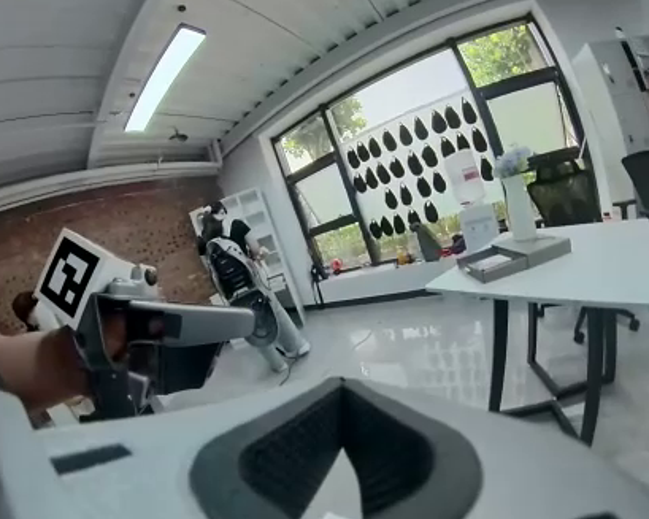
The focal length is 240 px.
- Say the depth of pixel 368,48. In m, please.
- 1.99 metres
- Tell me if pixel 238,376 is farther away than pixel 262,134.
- Nope
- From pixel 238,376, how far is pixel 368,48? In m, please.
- 3.63 metres
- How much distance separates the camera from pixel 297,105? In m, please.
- 2.73 metres
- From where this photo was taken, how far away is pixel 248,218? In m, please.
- 3.25 metres
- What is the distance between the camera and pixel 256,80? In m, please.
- 2.36 metres
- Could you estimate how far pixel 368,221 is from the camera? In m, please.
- 3.04 metres
